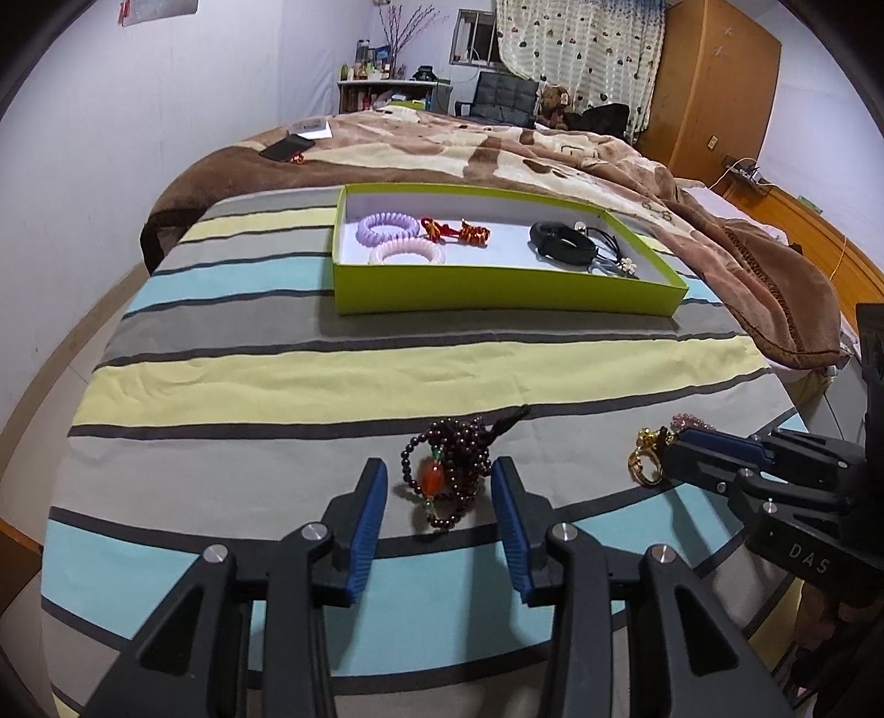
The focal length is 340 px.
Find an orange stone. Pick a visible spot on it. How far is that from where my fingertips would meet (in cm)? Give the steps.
Where the fingertips would meet: pixel (437, 468), depth ≈ 13.1 cm
Orange stone: pixel (431, 472), depth ≈ 11.8 cm
Forward = object depth - fingertip depth = 11.8 - 13.1 = -1.3 cm
Right of the fingertips ≈ -0.2 cm
Down from the fingertips ≈ -0.2 cm
Distance = sqrt(forward^2 + right^2 + down^2) = sqrt((-1.3)^2 + (-0.2)^2 + (-0.2)^2) = 1.3 cm
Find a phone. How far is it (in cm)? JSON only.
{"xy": [293, 146], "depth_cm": 63.6}
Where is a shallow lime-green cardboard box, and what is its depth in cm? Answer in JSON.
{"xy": [363, 288], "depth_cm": 17.9}
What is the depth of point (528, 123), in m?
1.803
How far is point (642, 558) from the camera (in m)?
0.066
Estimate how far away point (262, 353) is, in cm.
16.3
